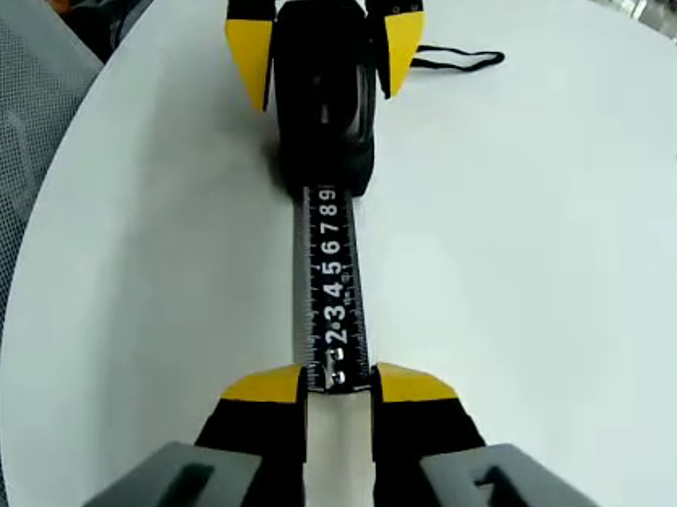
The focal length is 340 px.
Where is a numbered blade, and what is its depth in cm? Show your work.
Position in the image: (334, 324)
Edge pixels: (307, 290), (361, 289)
Apparent size = √((361 − 307)² + (290 − 289)²) = 54 px
Real size ≈ 2.2 cm
Depth = focal length × real size ÷ apparent size = 340 × 2.2 ÷ 54 = 13.9 cm
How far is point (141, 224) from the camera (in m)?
0.17
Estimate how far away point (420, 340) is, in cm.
14.3
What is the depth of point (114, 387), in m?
0.12
